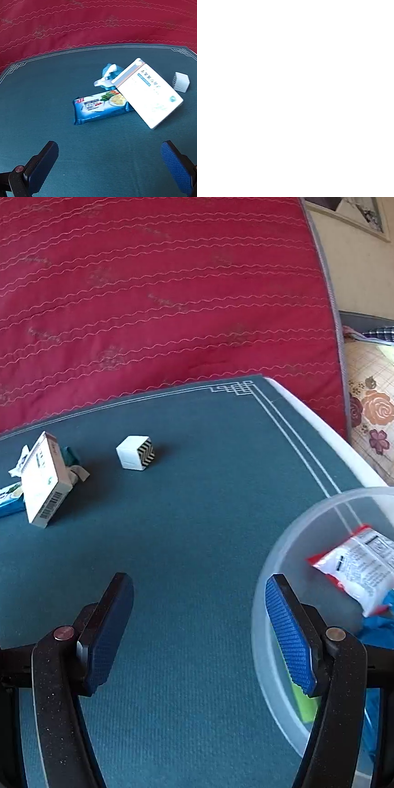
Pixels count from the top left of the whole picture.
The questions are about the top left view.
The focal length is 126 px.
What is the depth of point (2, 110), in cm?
21.3
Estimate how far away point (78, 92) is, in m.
0.24
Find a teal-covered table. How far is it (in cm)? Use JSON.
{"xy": [109, 156], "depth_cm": 15.9}
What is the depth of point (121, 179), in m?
0.14
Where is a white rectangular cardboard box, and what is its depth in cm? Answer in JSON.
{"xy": [148, 92], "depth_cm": 18.0}
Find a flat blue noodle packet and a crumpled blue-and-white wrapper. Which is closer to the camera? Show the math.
Flat blue noodle packet: pixel (97, 107), depth: about 18.9 cm
Crumpled blue-and-white wrapper: pixel (109, 74), depth: about 21.5 cm
Depths: 18.9 < 21.5
Closer to the camera: flat blue noodle packet
